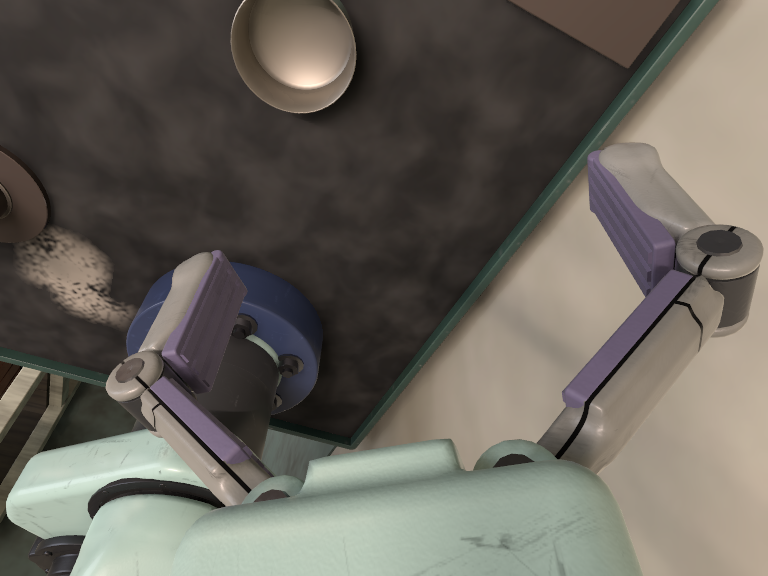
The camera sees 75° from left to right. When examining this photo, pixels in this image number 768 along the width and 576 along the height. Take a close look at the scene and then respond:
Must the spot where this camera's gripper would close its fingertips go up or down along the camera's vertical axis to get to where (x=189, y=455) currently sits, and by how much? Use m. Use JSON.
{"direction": "down", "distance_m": 0.045}

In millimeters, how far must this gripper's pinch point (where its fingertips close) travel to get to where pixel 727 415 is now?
190

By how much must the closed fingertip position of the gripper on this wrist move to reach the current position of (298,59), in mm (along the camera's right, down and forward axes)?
(-59, -131, 195)

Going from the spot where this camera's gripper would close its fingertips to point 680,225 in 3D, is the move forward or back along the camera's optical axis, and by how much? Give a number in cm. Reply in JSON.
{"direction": "back", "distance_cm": 4.1}

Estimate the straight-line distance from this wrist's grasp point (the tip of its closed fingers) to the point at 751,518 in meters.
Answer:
0.192

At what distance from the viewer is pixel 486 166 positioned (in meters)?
0.373

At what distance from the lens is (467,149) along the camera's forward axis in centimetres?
36.4

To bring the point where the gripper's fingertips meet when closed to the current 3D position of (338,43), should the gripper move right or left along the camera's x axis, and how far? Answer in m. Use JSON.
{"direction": "left", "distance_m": 0.032}

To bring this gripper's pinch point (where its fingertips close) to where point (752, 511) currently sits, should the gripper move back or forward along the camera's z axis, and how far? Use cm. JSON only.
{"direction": "forward", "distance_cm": 7.2}

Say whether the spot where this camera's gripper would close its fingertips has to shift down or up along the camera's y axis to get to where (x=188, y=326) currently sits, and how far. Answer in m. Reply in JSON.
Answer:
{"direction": "down", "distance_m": 0.024}

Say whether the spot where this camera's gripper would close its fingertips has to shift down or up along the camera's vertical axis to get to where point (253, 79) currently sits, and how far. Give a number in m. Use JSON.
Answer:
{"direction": "up", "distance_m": 0.113}

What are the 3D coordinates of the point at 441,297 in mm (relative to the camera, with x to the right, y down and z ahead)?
(53, 9, 461)

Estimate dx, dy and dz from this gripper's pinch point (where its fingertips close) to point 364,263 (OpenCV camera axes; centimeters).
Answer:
(-2.1, -0.5, 30.7)

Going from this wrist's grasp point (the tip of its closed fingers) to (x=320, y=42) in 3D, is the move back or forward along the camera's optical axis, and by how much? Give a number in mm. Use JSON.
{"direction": "forward", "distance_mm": 188}

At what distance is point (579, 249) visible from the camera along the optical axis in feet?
1.184

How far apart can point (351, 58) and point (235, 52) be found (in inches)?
2.71

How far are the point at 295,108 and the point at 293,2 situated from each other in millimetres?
60

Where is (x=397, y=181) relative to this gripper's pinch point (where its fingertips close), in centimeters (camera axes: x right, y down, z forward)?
(0.6, -6.5, 25.4)

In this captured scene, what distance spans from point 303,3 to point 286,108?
61 mm

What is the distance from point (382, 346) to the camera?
1.660ft
